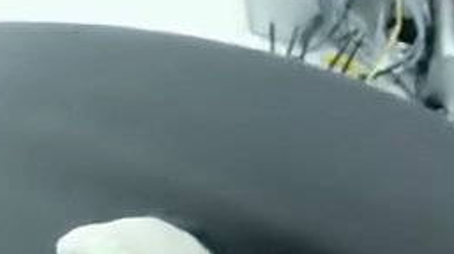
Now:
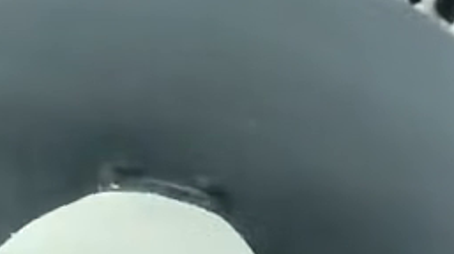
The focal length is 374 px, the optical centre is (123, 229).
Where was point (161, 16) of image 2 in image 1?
[230, 130]
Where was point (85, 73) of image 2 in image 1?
[179, 163]
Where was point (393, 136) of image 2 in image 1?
[379, 220]
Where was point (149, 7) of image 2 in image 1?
[224, 123]
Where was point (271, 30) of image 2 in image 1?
[300, 142]
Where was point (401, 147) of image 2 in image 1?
[385, 228]
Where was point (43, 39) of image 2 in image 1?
[158, 137]
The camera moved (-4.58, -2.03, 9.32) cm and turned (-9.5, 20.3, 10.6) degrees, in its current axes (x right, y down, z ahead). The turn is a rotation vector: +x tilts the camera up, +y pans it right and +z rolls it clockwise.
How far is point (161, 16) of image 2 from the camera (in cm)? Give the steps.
Match in image 1: (230, 130)
Lens distortion: too large to triangulate
Estimated depth ≈ 14.1 cm
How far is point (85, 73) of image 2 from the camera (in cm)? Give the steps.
Match in image 1: (179, 163)
Lens distortion: too large to triangulate
Estimated depth ≈ 14.2 cm
